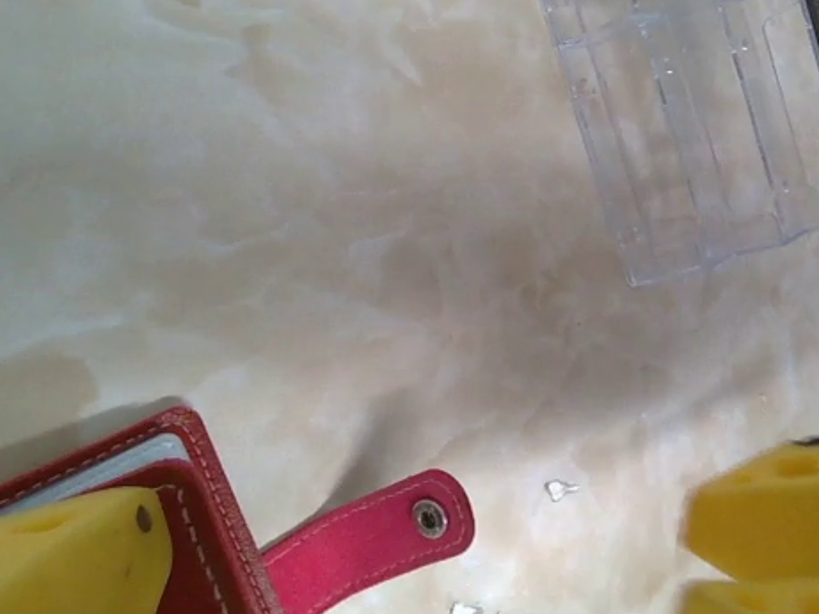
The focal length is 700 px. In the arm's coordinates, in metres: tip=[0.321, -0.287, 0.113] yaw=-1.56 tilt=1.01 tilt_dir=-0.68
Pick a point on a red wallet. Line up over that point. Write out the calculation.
Red wallet: at (233, 606)
Going straight down, the gripper lands at: (220, 498)
Offset right in the picture ≈ -0.004 m
Offset up in the picture ≈ -0.019 m
Picture right, in the arm's axes = (cos(yaw), sin(yaw)) = (cos(-1.56), sin(-1.56)) = (0.011, -1.000)
Picture up, in the arm's axes = (-sin(yaw), cos(yaw)) = (1.000, 0.011)
Move = offset right × picture right + offset up × picture up = -0.004 × (0.011, -1.000) + (-0.019) × (1.000, 0.011) = (-0.019, 0.004) m
New position = tip + move = (0.321, -0.287) + (-0.019, 0.004) = (0.302, -0.283) m
Length of the move = √((-0.019)² + 0.004²) = 0.019 m
Lined up already (within 0.02 m)? 0.019 < 0.02, so yes
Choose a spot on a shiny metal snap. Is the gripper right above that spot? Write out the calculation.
Shiny metal snap: at (432, 520)
Going straight down, the gripper lands at: (220, 498)
Offset right in the picture ≈ 0.041 m
Offset up in the picture ≈ -0.005 m
Picture right, in the arm's axes = (cos(yaw), sin(yaw)) = (cos(-1.56), sin(-1.56)) = (0.011, -1.000)
Picture up, in the arm's axes = (-sin(yaw), cos(yaw)) = (1.000, 0.011)
Move = offset right × picture right + offset up × picture up = 0.041 × (0.011, -1.000) + (-0.005) × (1.000, 0.011) = (-0.005, -0.041) m
New position = tip + move = (0.321, -0.287) + (-0.005, -0.041) = (0.316, -0.328) m
Length of the move = √((-0.005)² + (-0.041)²) = 0.041 m
Lined up (within 0.02 m)? 0.041 ≥ 0.02, so no
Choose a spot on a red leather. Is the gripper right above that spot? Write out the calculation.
Red leather: at (368, 542)
Going straight down, the gripper lands at: (220, 498)
Offset right in the picture ≈ 0.034 m
Offset up in the picture ≈ -0.010 m
Picture right, in the arm's axes = (cos(yaw), sin(yaw)) = (cos(-1.56), sin(-1.56)) = (0.011, -1.000)
Picture up, in the arm's axes = (-sin(yaw), cos(yaw)) = (1.000, 0.011)
Move = offset right × picture right + offset up × picture up = 0.034 × (0.011, -1.000) + (-0.010) × (1.000, 0.011) = (-0.010, -0.034) m
New position = tip + move = (0.321, -0.287) + (-0.010, -0.034) = (0.311, -0.321) m
Length of the move = √((-0.010)² + (-0.034)²) = 0.035 m
Lined up (within 0.02 m)? 0.035 ≥ 0.02, so no
